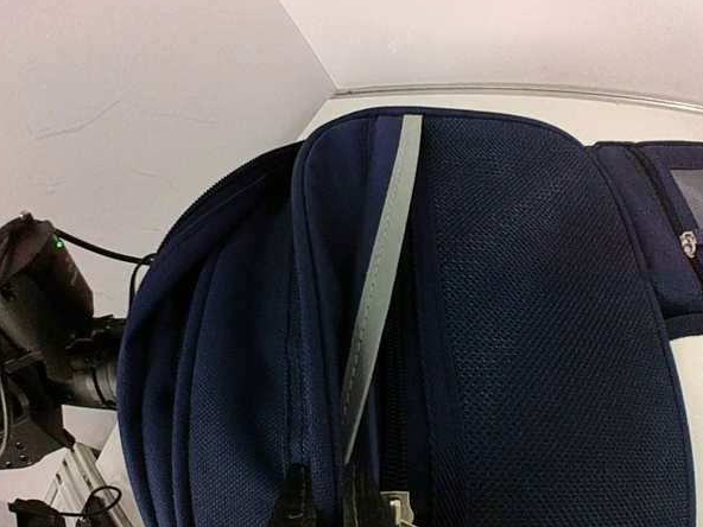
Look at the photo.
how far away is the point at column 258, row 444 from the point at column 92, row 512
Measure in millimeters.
502 millimeters.
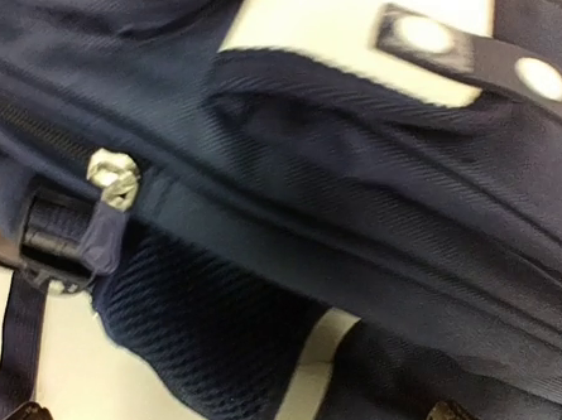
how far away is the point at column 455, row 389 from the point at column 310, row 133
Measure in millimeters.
87 millimeters.
